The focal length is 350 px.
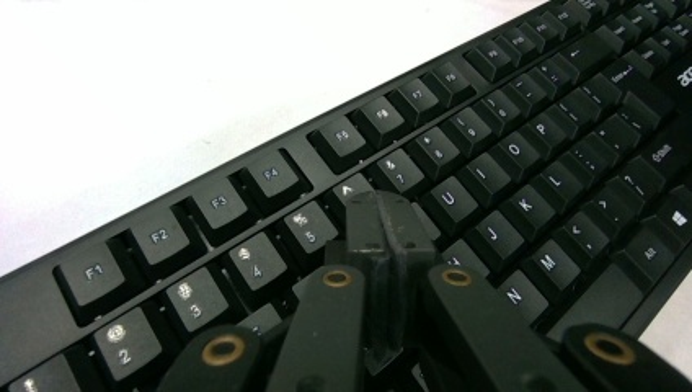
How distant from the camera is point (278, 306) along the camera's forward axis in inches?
3.97

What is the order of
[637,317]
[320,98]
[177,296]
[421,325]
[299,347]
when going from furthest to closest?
[320,98]
[637,317]
[177,296]
[421,325]
[299,347]

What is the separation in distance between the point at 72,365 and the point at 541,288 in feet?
0.444

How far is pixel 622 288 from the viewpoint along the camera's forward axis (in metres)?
0.120

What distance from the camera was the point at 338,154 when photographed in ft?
0.402

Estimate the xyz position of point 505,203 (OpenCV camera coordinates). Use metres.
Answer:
(0.058, 0.003, 0.128)

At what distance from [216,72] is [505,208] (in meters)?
0.135

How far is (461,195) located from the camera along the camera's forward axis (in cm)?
12.4

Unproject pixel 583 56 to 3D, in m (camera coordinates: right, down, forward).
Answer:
(0.114, -0.066, 0.167)

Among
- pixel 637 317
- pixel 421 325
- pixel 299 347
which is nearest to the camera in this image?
pixel 299 347

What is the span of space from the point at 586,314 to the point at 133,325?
0.137m

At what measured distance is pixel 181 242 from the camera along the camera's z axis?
10.2 centimetres

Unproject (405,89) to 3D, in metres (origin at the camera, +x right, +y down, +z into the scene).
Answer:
(0.024, -0.042, 0.141)

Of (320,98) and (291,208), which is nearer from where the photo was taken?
(291,208)

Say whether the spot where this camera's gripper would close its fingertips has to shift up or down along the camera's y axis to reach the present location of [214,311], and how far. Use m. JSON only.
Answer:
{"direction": "down", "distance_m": 0.025}

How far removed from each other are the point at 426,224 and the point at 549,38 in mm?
121

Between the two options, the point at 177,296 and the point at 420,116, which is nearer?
the point at 177,296

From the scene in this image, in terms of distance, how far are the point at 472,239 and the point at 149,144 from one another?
127 millimetres

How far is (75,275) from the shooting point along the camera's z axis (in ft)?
0.311

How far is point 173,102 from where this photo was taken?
15.0cm

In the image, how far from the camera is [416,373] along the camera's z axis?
0.274 ft

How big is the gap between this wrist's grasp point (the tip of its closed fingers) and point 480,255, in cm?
3.7

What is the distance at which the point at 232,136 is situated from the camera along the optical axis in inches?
5.79

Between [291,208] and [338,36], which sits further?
[338,36]

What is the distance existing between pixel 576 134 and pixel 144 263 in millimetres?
168

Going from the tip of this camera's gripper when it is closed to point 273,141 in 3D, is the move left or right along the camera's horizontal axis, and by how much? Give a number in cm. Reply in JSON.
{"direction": "left", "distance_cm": 3.6}

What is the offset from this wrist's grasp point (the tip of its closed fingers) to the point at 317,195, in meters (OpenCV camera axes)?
(-0.020, -0.007, 0.006)
